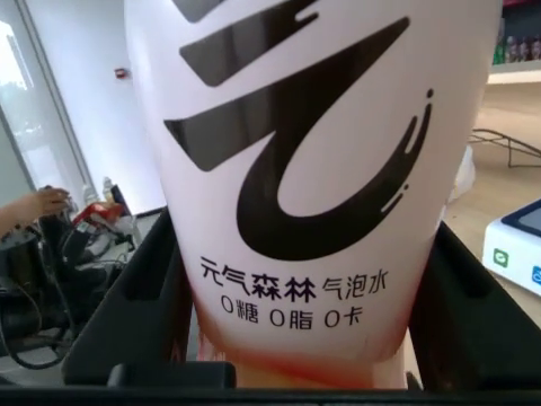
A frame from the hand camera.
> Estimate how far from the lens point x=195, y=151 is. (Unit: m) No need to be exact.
0.07 metres or so.
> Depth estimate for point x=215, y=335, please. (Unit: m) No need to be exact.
I'd estimate 0.09 metres.
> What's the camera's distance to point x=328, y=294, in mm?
75 millimetres, roughly.
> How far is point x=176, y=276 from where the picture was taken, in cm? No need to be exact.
Looks like 9 centimetres.
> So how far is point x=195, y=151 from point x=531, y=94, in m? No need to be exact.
Just about 0.84 metres.
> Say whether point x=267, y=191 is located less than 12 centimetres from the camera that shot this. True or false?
True.
